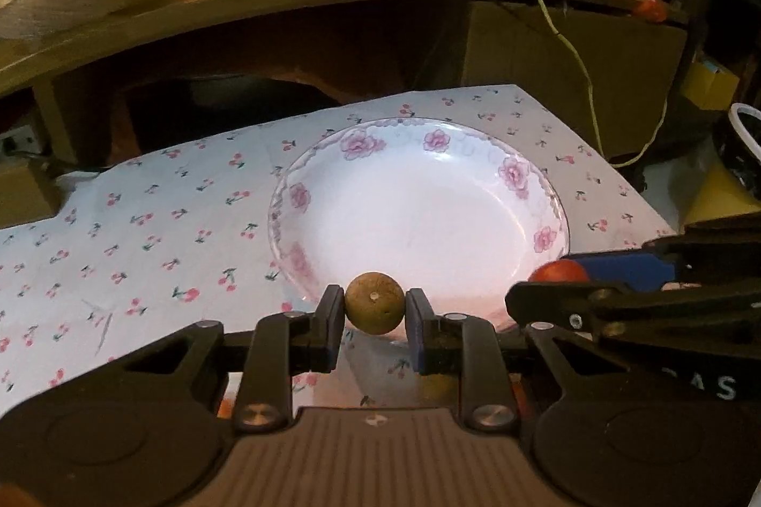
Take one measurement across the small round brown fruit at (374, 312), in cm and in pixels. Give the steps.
Real size ~ 2.3 cm
Opposite edges: (374, 272), (374, 334)
Size in pixels = 334 - 272 = 62 px
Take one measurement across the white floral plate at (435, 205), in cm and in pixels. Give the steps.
Real size ~ 18.2 cm
Opposite edges: (272, 198), (568, 237)
Size in pixels = sqrt((568 - 272)**2 + (237 - 198)**2) = 299 px
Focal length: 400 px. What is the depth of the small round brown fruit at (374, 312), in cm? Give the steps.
Distance from the camera = focal length * real size / size in pixels = 400 * 2.3 / 62 = 14.8 cm
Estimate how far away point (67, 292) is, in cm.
21.3
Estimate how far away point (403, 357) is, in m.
0.205
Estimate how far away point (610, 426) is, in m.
0.050
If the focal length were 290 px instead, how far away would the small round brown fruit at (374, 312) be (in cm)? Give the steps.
Distance from the camera = focal length * real size / size in pixels = 290 * 2.3 / 62 = 10.8 cm
